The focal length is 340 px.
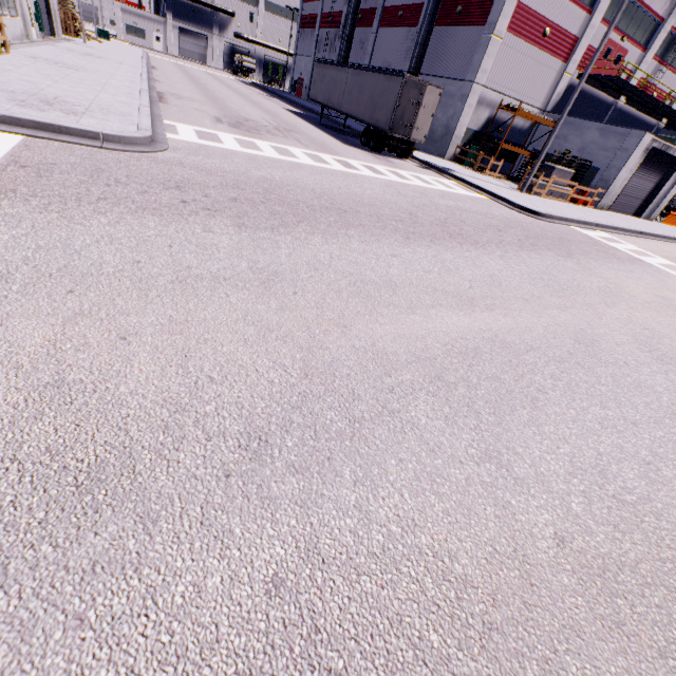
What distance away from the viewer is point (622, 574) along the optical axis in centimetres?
261

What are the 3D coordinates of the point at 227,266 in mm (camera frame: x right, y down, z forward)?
(-1601, -1034, 4902)

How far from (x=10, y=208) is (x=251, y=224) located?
11.2 ft

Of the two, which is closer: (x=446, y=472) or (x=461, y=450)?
(x=446, y=472)

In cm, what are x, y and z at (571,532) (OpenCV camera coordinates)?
(193, 161, 279)

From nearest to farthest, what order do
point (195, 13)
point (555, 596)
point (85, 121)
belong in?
point (555, 596) < point (85, 121) < point (195, 13)

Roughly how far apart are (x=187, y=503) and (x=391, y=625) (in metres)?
1.46

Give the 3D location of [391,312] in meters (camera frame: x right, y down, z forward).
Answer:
(0.80, -0.39, 5.04)

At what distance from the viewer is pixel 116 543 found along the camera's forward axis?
1973mm

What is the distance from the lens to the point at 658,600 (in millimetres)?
2512

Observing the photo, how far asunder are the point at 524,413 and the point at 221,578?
3.46 metres

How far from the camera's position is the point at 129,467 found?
2.33m

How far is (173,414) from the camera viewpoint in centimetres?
275

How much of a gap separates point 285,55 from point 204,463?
9155 cm

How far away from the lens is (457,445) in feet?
10.7

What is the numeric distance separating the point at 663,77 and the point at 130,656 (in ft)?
156

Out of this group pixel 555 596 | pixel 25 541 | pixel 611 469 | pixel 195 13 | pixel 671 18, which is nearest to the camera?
pixel 25 541

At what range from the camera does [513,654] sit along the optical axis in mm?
2021

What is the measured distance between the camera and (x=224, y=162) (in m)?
9.70

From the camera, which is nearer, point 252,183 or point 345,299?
point 345,299

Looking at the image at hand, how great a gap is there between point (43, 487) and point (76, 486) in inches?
6.9

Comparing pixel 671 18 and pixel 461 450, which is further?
pixel 671 18

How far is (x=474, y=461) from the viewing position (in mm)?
3143
